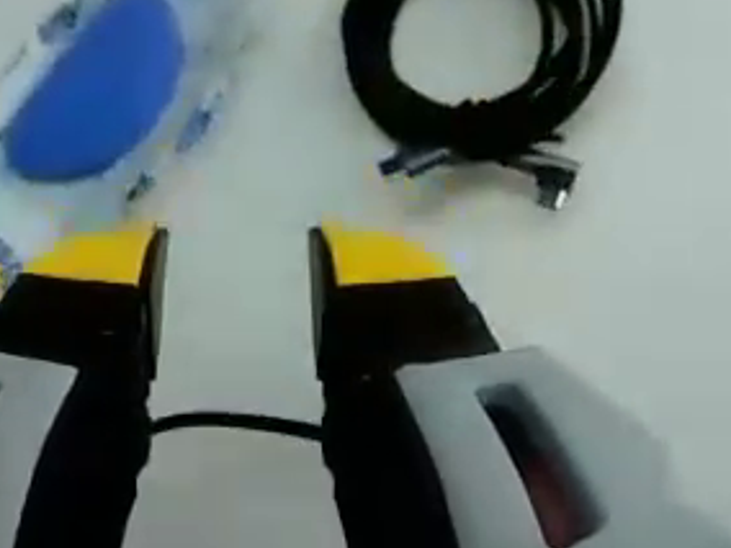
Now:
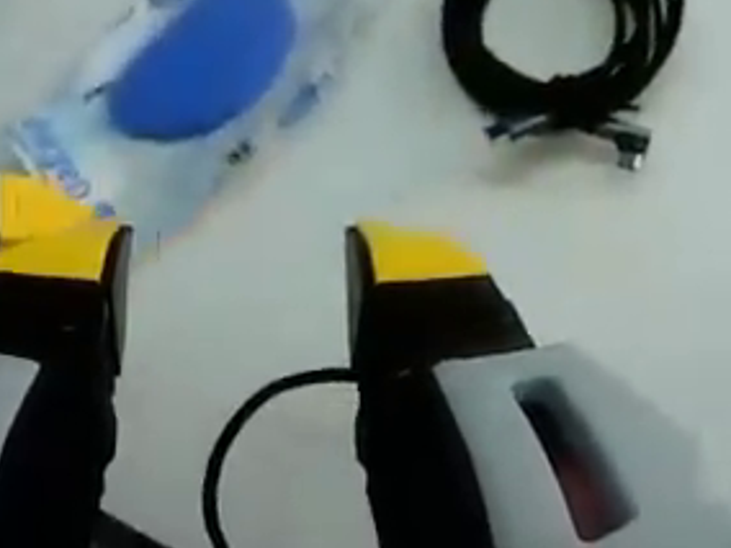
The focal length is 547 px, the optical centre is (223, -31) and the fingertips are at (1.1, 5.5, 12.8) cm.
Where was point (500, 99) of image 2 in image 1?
[406, 127]
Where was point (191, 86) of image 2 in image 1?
[81, 124]
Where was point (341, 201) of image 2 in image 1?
[238, 240]
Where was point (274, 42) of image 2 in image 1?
[162, 69]
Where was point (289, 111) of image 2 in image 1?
[184, 140]
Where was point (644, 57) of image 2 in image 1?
[576, 73]
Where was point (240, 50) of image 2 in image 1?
[128, 80]
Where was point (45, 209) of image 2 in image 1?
out of view
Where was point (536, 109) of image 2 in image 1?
[442, 141]
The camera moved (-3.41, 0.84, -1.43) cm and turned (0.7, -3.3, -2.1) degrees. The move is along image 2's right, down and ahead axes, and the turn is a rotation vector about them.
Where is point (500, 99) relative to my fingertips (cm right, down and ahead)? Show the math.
Match in image 1: (406, 127)
Lens distortion: too large to triangulate
Depth ≈ 17.9 cm
Right of the camera ≈ 10.2 cm
Down from the camera ≈ 4.8 cm
Offset = (right, down, depth) − fingertips = (10.2, 4.8, 17.9) − (1.1, 5.5, 12.8) = (9.1, -0.7, 5.1) cm
Is that point where the fingertips would close? no
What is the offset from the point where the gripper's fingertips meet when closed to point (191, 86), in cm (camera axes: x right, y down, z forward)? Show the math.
Match in image 1: (81, 124)
Lens distortion: small
Without the rotation = (81, 124) rotated by (-0.7, 3.3, 2.1) degrees = (108, 124)
Parallax in x = 108 − 191 = -83 px
Pixels from centre = 108 − 223 = -115 px
Depth = (focal length × move right − pixels from centre × move ahead) / parallax = (547 × (-3.41) − (-115) × (-1.43)) / (-83) = (-1865.27 − 164.45) / (-83) = -2029.72 / (-83) = 24.5 cm
Right of the camera = (x − centre x) × depth / focal length = (191 − 223) × 24.5 / 547 = -1.4 cm
Down from the camera = (y − centre y) × depth / focal length = (86 − (-31)) × 24.5 / 547 = 5.2 cm
Offset = (right, down, depth) − fingertips = (-1.4, 5.2, 24.5) − (1.1, 5.5, 12.8) = (-2.5, -0.3, 11.7) cm
Is that point where the fingertips would close? no
